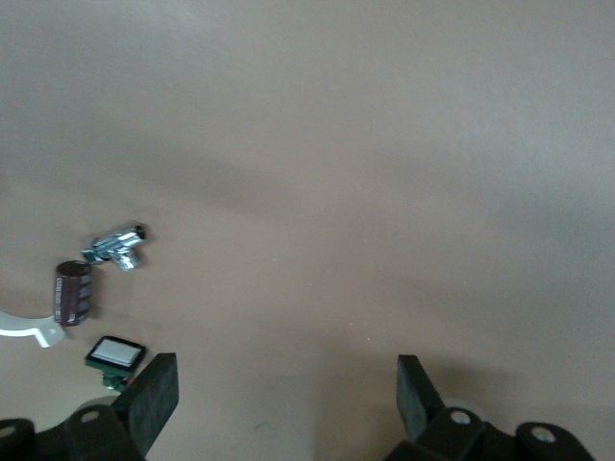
Going straight from the brown table at (x=365, y=173) to the spot at (x=308, y=354) covers 19.9 centimetres.
The segment joining the spot at (x=151, y=163) and the spot at (x=123, y=429) has a length of 27.0 centimetres.
The depth at the brown table at (x=365, y=173) is 32.0 centimetres.
Between the spot at (x=205, y=416) and the spot at (x=151, y=163), the one more in the foreground is the spot at (x=151, y=163).
